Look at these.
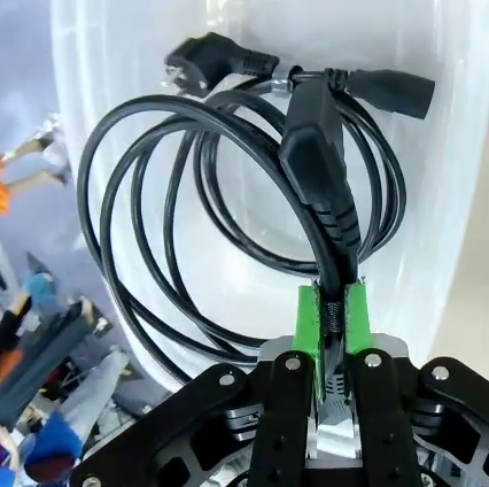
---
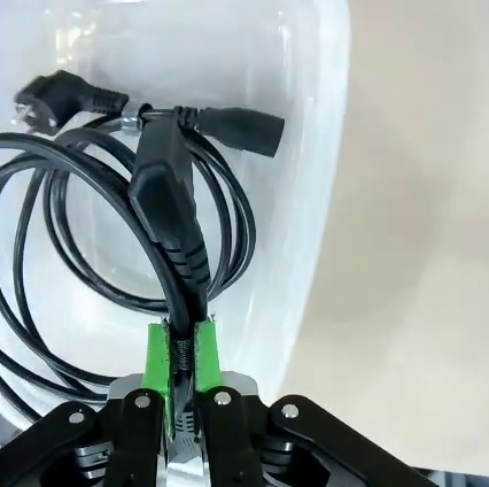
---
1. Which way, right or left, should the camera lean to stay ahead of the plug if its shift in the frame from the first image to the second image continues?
Left
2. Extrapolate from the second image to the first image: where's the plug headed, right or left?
Right
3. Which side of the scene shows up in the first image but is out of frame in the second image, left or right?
Left
